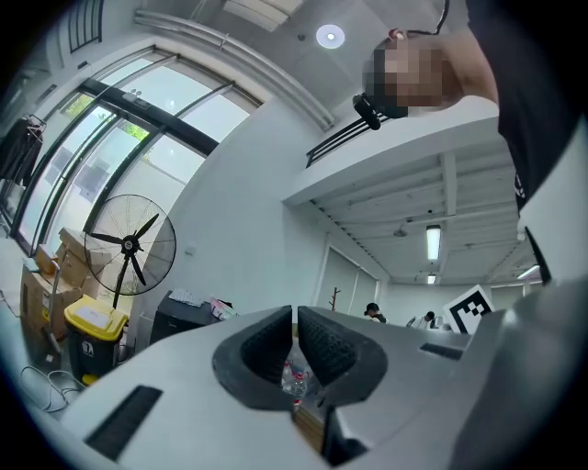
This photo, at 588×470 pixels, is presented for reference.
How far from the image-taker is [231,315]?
843mm

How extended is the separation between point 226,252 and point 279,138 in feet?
7.059

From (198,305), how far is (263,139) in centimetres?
241.5

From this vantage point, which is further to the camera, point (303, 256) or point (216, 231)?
point (303, 256)

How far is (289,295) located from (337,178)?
5.728 ft

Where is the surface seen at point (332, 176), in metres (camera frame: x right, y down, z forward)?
(0.404, -0.622, 1.376)

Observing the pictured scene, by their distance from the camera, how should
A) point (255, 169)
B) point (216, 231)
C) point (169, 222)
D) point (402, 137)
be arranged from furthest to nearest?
point (255, 169)
point (216, 231)
point (169, 222)
point (402, 137)

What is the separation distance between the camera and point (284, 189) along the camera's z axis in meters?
2.163

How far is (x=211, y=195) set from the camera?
1.481 meters

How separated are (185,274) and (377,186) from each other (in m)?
2.573

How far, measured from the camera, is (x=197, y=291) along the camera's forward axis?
1281mm

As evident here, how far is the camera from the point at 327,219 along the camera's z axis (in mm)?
2687

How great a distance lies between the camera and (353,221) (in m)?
2.574

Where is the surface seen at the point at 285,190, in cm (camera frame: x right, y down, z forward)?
(-14.0, -72.3, 216.7)

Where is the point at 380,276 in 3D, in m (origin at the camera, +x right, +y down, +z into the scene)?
(3.165, 1.519, 4.469)

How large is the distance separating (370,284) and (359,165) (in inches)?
167.42

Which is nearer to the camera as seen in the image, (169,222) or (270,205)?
(169,222)

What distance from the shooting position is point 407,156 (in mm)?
859

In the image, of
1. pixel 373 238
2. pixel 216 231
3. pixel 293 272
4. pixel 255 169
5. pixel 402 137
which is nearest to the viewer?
pixel 402 137

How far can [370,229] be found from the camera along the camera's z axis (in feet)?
8.541

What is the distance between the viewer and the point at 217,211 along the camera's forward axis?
4.957ft

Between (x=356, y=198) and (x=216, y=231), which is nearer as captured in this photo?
(x=216, y=231)

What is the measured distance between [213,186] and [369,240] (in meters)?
3.268
